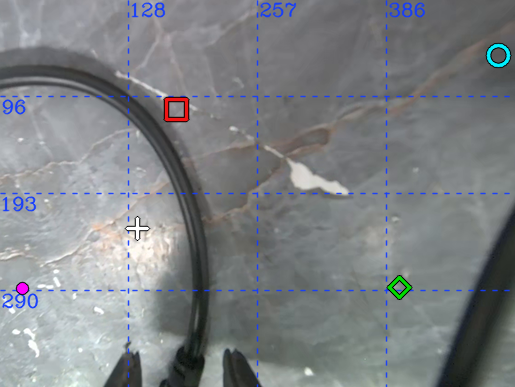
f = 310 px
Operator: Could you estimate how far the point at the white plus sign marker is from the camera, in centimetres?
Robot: 9.0
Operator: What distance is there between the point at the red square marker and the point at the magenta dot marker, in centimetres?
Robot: 8.6
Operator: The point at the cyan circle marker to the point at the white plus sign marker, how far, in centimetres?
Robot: 9.4
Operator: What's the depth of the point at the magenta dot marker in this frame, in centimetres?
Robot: 9.7
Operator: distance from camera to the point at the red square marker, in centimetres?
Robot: 7.9
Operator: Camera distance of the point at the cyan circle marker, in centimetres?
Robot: 7.8
